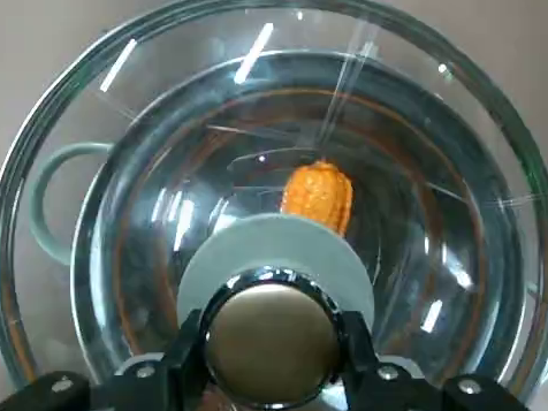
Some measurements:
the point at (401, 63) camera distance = 32 cm
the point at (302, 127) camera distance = 22 cm
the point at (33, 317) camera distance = 34 cm
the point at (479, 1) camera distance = 36 cm
